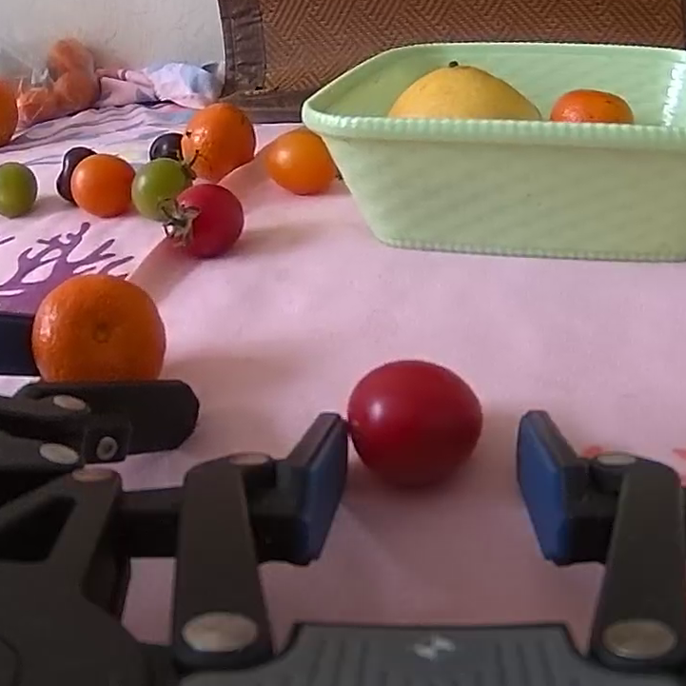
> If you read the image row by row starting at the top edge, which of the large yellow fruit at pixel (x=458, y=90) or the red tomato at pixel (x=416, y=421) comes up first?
the large yellow fruit
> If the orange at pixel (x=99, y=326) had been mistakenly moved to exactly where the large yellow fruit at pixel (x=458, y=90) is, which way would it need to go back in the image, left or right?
left
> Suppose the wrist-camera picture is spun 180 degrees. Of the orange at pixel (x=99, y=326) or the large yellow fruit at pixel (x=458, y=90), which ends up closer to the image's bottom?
the large yellow fruit
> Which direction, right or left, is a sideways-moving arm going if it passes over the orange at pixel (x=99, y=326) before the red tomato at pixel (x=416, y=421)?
right
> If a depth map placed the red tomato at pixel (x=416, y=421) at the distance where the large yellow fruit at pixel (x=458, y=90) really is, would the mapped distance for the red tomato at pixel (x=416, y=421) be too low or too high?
too high
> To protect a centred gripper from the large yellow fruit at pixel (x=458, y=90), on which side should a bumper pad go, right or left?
right
